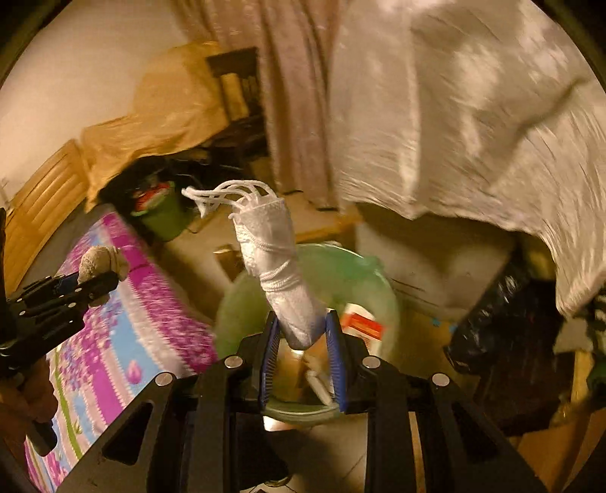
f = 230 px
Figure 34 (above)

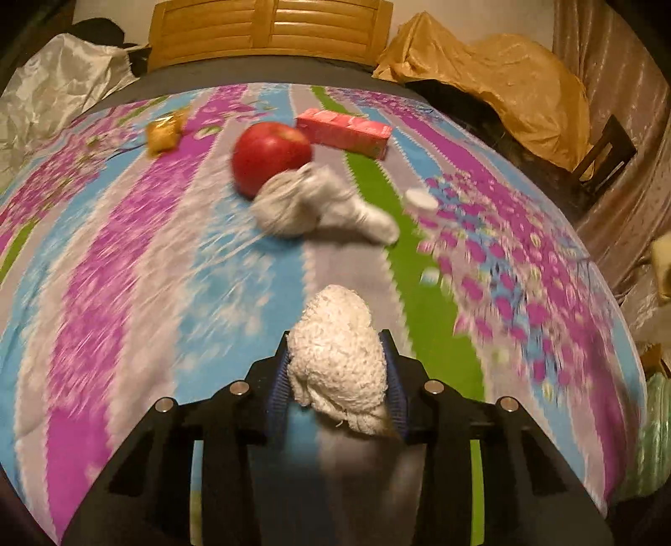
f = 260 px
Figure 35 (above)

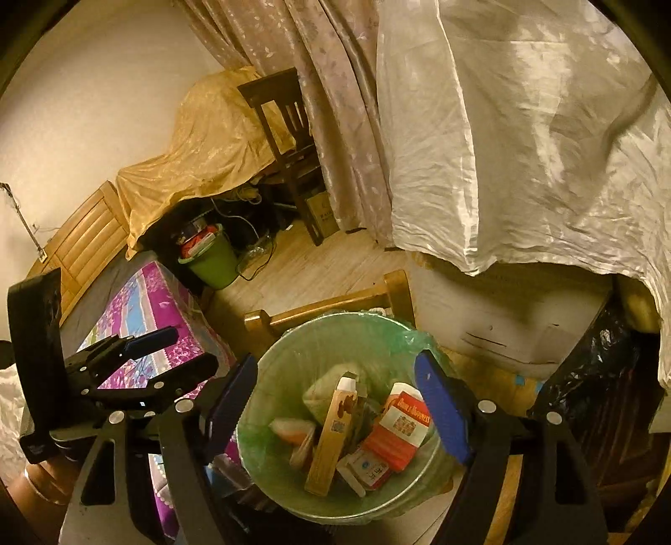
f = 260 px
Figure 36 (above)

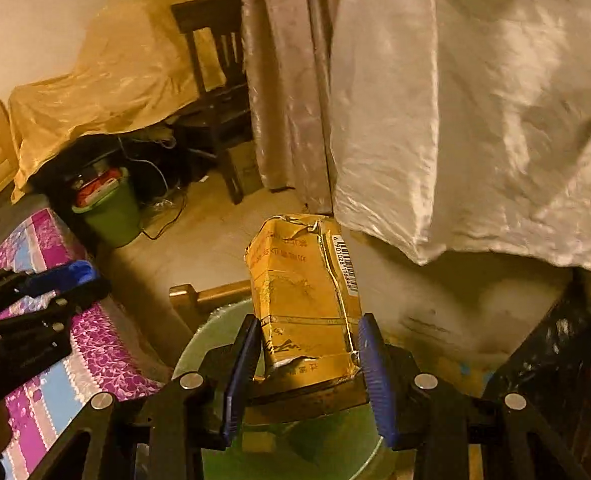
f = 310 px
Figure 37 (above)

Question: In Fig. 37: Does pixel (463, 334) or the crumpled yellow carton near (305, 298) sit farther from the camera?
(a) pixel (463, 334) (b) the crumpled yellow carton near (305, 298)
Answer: a

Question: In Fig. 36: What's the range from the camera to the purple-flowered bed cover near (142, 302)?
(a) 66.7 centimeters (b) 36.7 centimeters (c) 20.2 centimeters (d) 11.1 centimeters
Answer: a

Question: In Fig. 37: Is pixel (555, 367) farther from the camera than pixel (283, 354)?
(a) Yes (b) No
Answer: a

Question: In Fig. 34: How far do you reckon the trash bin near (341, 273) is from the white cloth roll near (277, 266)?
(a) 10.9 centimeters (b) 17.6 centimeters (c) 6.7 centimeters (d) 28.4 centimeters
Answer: d

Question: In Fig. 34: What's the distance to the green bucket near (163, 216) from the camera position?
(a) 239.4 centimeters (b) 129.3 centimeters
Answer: b

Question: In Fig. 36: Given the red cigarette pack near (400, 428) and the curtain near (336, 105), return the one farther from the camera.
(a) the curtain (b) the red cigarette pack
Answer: a

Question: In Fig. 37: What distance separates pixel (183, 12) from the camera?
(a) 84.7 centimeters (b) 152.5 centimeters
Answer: a

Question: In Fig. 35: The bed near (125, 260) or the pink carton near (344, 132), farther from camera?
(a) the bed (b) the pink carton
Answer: b

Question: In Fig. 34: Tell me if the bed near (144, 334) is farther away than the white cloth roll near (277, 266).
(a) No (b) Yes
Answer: b

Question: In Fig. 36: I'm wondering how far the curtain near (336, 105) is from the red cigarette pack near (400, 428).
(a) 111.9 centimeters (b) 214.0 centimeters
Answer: a

